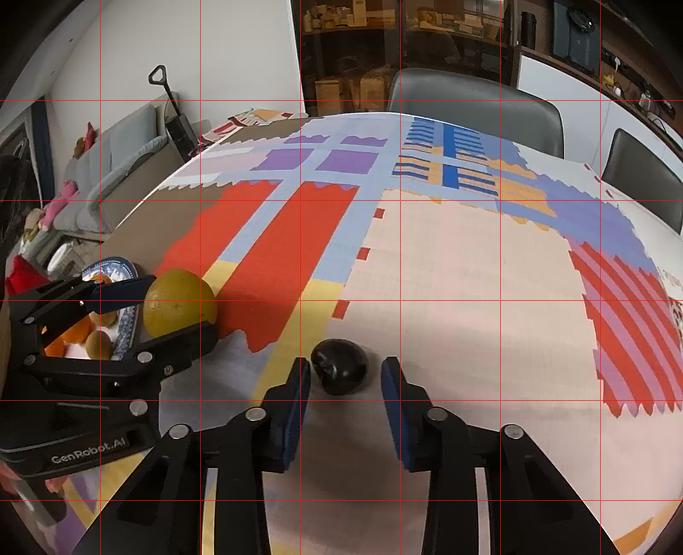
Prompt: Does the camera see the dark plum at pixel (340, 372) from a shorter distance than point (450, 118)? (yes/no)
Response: yes

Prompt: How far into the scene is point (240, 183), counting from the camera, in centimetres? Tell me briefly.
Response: Roughly 27.2 centimeters.

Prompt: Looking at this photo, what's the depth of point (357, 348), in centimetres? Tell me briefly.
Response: 12.2 centimeters or so.

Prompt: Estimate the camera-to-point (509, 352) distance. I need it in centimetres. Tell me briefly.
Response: I'd say 13.1 centimeters.

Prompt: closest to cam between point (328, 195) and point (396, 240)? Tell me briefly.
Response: Point (396, 240) is nearer.

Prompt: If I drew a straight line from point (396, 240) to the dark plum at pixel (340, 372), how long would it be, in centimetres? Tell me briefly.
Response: The distance is about 11.5 centimeters.

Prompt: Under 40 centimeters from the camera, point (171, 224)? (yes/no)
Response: yes

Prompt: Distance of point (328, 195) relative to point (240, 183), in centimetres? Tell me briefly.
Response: Estimated: 11.9 centimeters.

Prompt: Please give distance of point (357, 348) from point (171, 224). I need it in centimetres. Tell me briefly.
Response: That's roughly 25.2 centimeters.

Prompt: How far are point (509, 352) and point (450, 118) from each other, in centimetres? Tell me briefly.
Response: Best guess: 45.2 centimeters.

